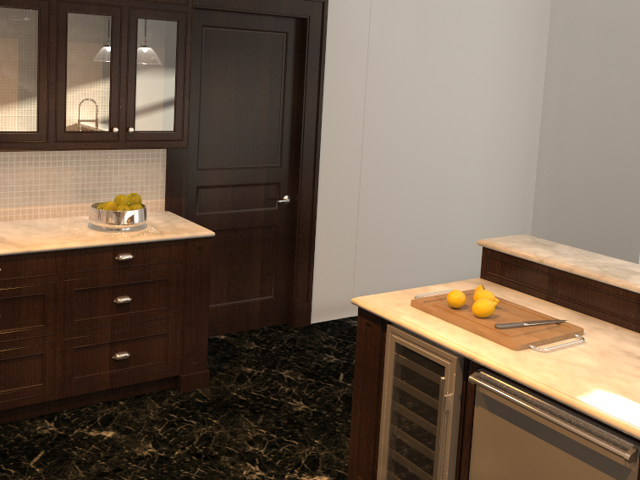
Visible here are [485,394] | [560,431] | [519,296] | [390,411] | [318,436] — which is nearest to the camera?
[560,431]

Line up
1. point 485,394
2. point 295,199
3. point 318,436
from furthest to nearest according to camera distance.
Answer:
point 295,199, point 318,436, point 485,394

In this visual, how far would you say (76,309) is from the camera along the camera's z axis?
386 cm

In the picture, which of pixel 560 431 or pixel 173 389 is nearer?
pixel 560 431

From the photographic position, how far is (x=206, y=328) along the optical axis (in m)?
4.32

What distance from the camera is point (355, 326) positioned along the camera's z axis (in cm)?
555

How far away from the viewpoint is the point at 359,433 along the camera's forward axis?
324 cm

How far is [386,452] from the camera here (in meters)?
3.07

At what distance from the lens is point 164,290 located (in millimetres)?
4127

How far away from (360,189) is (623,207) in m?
2.15

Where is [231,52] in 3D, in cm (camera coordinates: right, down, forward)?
(-58, -122, 479)

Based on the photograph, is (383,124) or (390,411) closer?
(390,411)

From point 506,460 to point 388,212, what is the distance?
10.8 feet

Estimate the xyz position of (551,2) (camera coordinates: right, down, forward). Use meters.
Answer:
(2.00, -2.04, 6.32)

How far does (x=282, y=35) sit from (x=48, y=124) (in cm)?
181

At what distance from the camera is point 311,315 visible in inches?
218

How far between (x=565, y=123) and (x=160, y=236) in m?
3.88

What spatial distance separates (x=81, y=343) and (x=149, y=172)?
1154 mm

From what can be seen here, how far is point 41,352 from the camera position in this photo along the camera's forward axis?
12.5 feet

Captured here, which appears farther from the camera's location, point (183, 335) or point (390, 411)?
point (183, 335)

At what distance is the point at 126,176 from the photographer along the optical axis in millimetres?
4467

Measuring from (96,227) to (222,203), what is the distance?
1077mm

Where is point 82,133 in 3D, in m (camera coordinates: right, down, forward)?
(-1.28, -0.57, 3.95)
